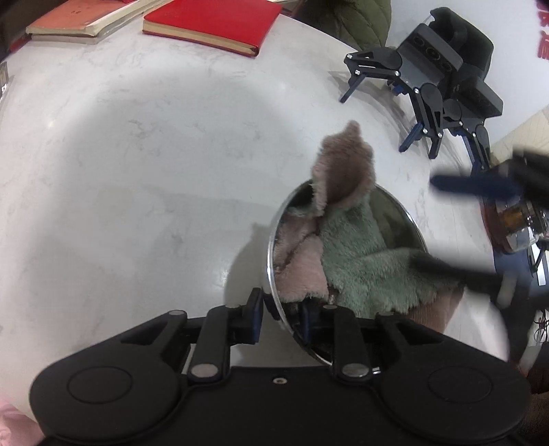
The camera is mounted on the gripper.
Euclidean distance point [231, 187] to point [177, 173] (cm): 4.6
camera range to point [99, 296] (cm): 13.9
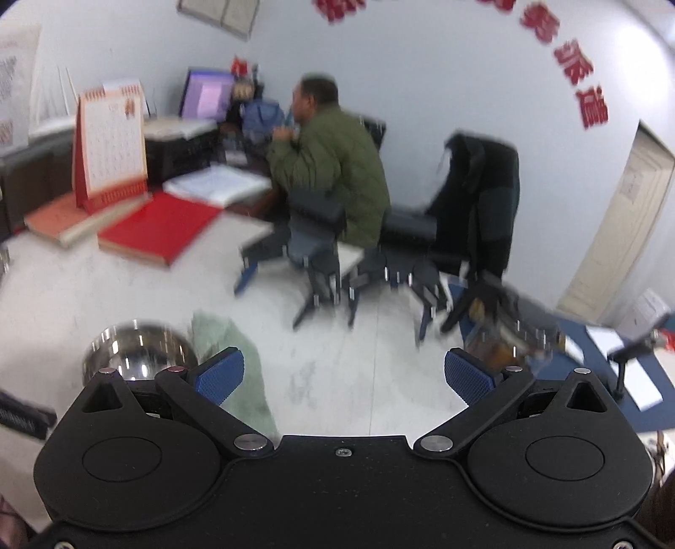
Euclidean distance point [515, 253] to point [125, 202] (cm): 208.9
camera range to point [556, 84] (cm): 132.6
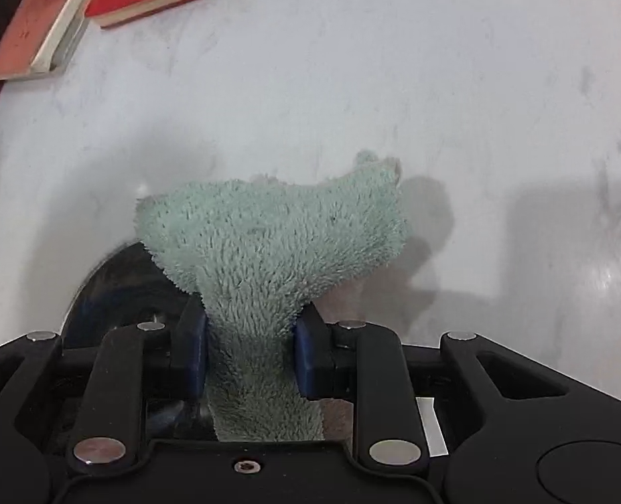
Euclidean distance point [392, 485] to point [597, 35] (cm): 21.5
camera range to point [446, 184] (cm): 21.1
